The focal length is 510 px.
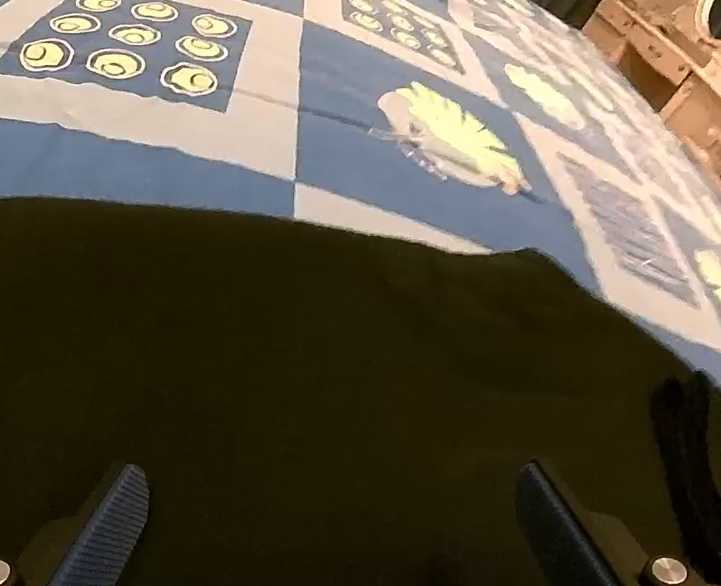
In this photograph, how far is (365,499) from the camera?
0.143 meters

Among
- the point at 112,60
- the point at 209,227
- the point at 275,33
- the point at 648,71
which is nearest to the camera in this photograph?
the point at 209,227

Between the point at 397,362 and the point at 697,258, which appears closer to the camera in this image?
the point at 397,362

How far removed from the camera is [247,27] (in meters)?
0.362

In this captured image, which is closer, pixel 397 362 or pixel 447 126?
pixel 397 362

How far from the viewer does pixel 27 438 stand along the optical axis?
0.108 metres

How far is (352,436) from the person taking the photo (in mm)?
156

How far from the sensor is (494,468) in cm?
17.3

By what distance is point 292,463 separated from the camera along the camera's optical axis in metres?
0.140

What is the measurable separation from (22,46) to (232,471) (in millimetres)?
283

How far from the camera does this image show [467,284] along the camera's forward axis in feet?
0.742

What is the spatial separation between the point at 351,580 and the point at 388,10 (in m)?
0.602

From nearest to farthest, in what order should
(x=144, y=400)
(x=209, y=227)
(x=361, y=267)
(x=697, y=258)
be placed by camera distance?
(x=144, y=400)
(x=209, y=227)
(x=361, y=267)
(x=697, y=258)

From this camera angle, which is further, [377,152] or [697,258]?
[697,258]

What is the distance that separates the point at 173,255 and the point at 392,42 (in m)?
0.409

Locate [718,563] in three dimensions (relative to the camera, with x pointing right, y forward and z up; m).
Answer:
(0.186, 0.187, -0.131)

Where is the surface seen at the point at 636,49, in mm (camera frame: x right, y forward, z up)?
(1563, 2369, 1394)

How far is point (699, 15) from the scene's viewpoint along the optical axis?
2.328 metres

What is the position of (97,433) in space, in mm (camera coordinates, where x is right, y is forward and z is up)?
(-69, 119, -36)

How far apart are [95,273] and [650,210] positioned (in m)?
0.597

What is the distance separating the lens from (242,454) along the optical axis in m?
0.135

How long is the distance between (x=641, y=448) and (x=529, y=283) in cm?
10.4

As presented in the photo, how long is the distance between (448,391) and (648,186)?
58.9 centimetres
